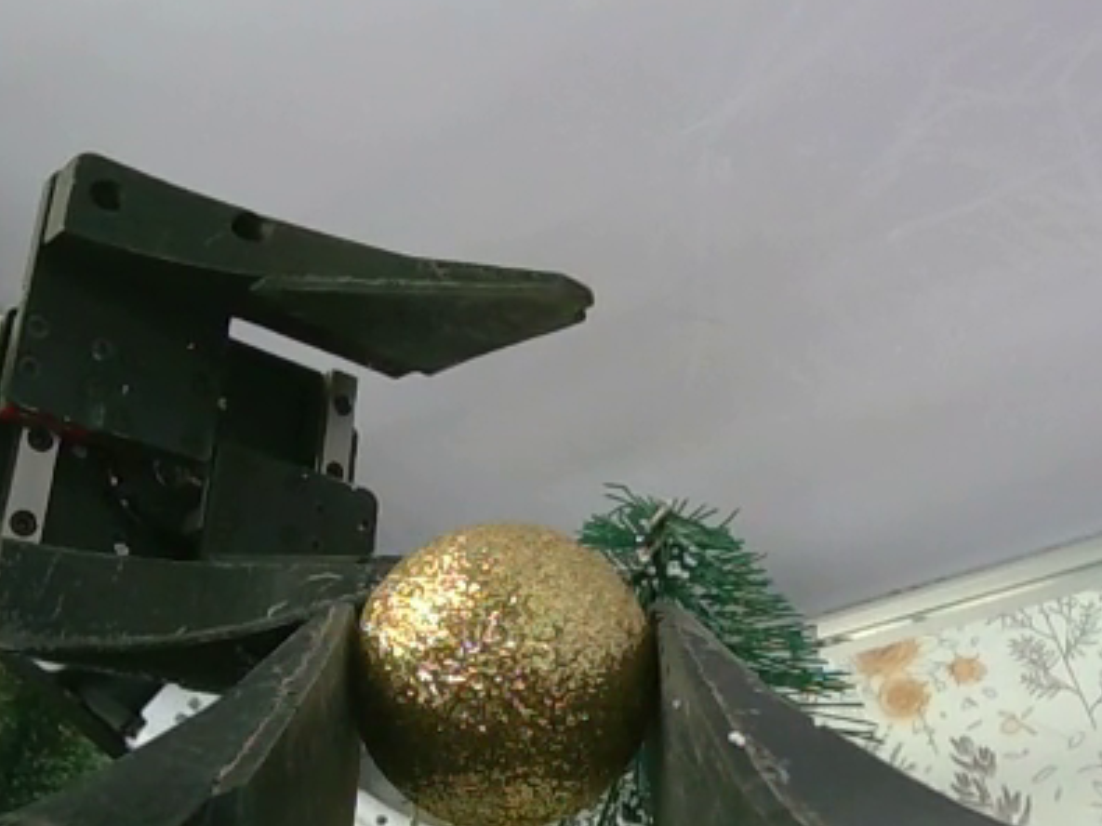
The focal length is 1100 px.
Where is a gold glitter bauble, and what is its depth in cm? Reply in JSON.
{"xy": [503, 640], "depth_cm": 12.2}
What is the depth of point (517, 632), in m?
0.123
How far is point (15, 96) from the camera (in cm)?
61.8
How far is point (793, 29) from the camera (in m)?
0.530
